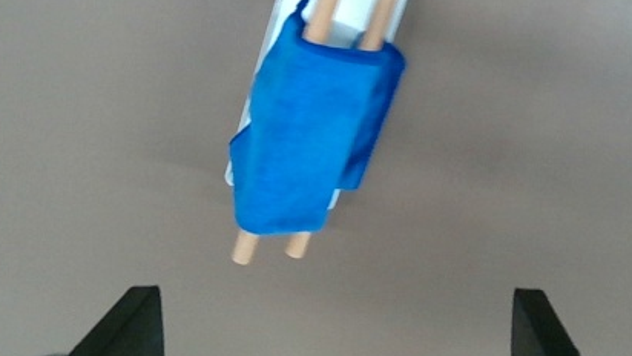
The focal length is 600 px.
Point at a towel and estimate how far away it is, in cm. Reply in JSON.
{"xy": [319, 100], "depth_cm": 42.1}
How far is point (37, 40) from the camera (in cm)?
51.6
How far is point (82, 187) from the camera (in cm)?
55.5
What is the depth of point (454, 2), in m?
0.543
